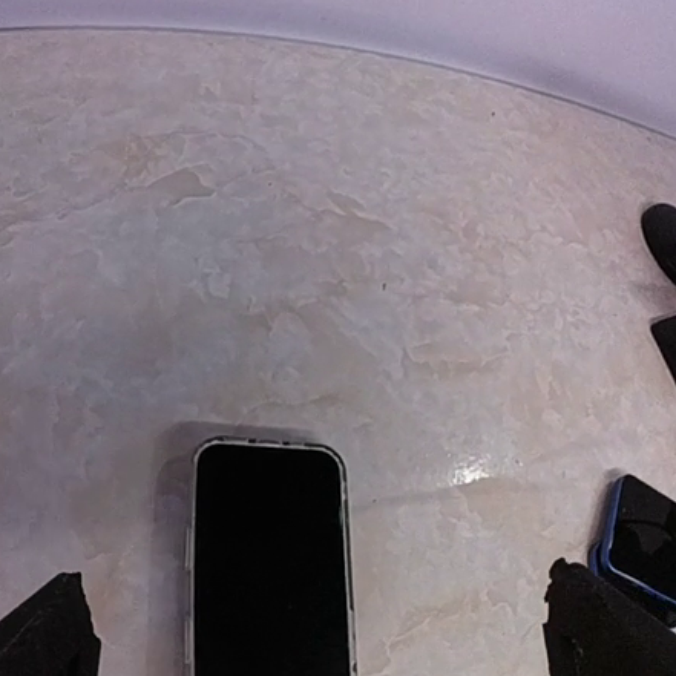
shift to point the jaws at the phone at (269, 632): left 0.8 inches, down 4.8 inches
forward gap from the fingertips along the approach axis to the phone at (269, 632): 2.8 inches
